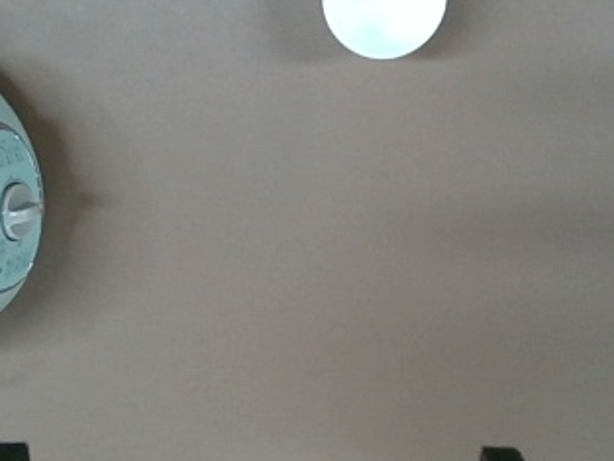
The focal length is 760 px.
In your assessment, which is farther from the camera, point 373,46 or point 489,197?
point 489,197

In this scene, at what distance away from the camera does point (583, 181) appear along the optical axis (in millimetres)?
571

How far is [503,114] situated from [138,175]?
28.5cm

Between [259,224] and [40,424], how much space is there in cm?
26.8

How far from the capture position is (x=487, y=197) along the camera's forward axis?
1.904 ft

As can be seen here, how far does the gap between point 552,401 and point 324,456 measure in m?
0.19

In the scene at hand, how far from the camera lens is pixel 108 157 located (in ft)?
1.96

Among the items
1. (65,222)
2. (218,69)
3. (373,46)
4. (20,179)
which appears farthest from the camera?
(65,222)

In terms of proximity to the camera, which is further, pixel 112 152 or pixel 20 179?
pixel 112 152

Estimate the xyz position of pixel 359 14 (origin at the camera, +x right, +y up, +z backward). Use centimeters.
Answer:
(3.4, 13.9, -48.3)

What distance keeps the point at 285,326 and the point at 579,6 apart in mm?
330

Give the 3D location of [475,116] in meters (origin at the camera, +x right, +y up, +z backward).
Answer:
(0.126, 0.085, -0.566)

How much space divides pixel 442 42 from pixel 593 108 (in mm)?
122

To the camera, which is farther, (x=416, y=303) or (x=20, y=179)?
(x=416, y=303)

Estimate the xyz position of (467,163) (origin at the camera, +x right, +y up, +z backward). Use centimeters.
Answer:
(12.2, 5.1, -57.5)

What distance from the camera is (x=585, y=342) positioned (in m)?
0.60

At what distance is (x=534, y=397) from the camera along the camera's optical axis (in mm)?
617

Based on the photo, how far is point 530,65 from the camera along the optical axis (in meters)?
0.55

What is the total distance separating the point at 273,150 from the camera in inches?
23.03

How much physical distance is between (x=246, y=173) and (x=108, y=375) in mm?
212

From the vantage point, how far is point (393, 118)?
572 millimetres

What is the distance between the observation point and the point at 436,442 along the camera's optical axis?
2.083ft

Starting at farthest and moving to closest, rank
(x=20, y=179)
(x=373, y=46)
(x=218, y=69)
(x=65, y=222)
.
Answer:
(x=65, y=222), (x=218, y=69), (x=20, y=179), (x=373, y=46)
